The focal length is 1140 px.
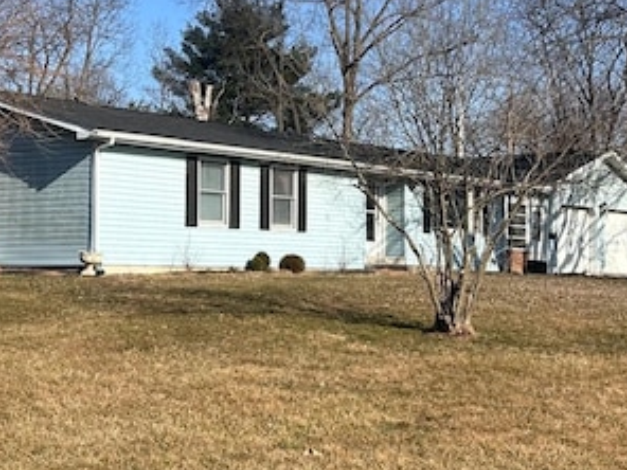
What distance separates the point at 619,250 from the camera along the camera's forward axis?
34.4m

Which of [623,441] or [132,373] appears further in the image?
[132,373]

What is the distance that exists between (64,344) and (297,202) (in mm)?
13166

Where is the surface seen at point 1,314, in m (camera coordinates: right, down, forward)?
(-3.54, 0.89, 13.19)

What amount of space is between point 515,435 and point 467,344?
4.35 meters

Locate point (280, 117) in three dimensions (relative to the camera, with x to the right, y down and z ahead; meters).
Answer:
(-1.15, -4.15, 40.28)

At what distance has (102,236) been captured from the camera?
20105mm

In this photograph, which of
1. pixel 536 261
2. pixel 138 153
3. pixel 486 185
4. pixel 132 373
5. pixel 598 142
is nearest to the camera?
pixel 132 373

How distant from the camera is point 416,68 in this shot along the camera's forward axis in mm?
11858

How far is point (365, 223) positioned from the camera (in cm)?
2579

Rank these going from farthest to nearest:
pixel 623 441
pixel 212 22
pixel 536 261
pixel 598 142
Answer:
pixel 212 22 → pixel 536 261 → pixel 598 142 → pixel 623 441

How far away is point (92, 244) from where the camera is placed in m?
20.0

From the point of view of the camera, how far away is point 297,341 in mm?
11479

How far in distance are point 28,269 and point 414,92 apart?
36.7ft

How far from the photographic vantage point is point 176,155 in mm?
21540

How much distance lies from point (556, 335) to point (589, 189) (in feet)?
64.9

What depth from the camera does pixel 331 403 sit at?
8330mm

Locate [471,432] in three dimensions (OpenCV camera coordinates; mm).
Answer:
(1004, 1254, 7307)

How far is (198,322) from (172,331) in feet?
2.11

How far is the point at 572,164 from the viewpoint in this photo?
45.2ft

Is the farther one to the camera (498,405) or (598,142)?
(598,142)

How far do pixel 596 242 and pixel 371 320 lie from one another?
21426 millimetres

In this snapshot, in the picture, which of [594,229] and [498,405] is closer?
[498,405]
